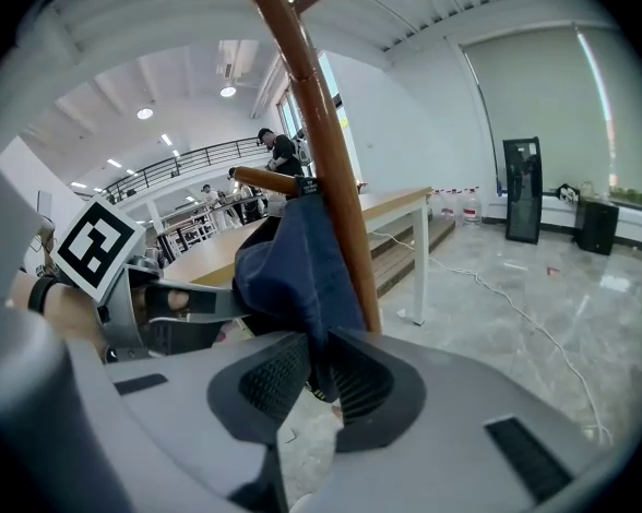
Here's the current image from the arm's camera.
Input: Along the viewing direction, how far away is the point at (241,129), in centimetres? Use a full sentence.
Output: The point at (241,129) is at a depth of 529.5 centimetres.
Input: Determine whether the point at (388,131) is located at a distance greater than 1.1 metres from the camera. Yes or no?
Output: Yes.
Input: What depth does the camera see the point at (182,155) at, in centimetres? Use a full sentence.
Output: Seen from the camera, the point at (182,155) lies at a depth of 451.9 centimetres.
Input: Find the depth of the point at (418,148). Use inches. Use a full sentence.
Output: The point at (418,148) is at a depth of 82.4 inches.
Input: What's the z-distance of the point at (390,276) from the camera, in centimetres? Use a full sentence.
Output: The camera sees the point at (390,276) at a depth of 130.8 centimetres.
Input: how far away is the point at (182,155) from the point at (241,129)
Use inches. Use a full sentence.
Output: Measured point to point, the point at (241,129) and the point at (182,155) are 101.6 inches apart.
